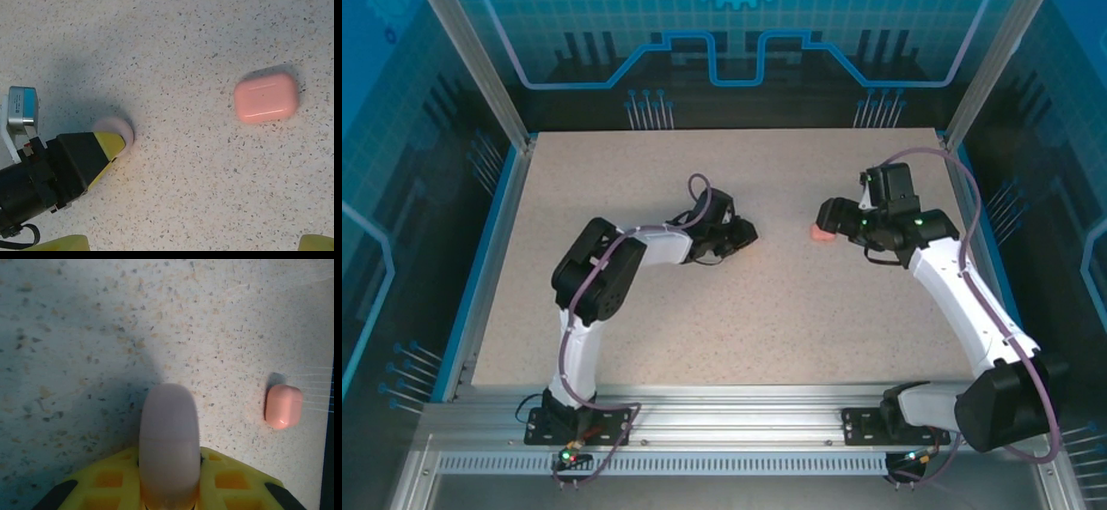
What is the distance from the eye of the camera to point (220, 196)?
28.7 cm

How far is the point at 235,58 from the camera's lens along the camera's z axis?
30.8 cm

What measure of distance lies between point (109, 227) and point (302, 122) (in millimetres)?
248

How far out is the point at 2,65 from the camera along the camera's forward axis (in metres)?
0.503

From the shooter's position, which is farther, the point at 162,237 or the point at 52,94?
the point at 52,94

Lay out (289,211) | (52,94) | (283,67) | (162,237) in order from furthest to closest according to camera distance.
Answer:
(52,94), (162,237), (283,67), (289,211)

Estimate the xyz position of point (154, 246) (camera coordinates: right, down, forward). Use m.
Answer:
(-0.014, 0.134, 0.312)

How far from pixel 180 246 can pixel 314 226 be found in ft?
0.449

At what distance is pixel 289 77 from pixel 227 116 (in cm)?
7.3

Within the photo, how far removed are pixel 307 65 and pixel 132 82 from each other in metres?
0.203

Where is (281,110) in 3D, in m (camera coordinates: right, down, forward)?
(0.105, -0.013, 0.256)

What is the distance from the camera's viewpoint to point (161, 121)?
0.337m

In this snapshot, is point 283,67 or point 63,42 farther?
point 63,42

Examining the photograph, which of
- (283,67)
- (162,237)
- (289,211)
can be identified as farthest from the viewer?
(162,237)

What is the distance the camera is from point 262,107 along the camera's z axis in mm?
264

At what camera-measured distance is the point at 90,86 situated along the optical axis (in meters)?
0.399

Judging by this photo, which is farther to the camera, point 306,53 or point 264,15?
point 264,15

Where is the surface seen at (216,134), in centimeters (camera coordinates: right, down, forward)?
(5.3, 0.9, 30.2)

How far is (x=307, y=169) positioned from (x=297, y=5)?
0.166 meters

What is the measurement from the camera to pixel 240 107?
276mm

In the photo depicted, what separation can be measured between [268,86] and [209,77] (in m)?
0.075

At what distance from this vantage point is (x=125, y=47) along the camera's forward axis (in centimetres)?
38.3

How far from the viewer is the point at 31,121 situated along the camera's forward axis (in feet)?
0.945
